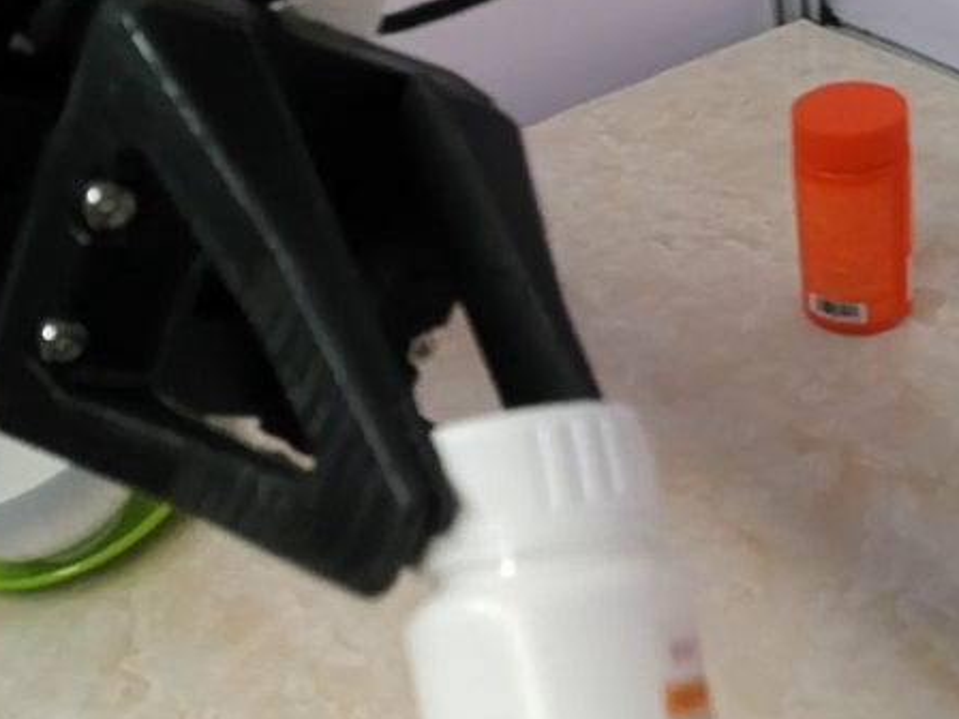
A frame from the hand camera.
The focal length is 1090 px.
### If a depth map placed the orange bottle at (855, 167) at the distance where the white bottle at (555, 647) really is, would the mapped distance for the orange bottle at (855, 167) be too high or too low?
too low

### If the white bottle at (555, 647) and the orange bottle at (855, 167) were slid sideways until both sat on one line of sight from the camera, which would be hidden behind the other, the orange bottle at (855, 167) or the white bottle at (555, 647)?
the orange bottle

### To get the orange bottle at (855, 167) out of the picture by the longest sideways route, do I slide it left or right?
left

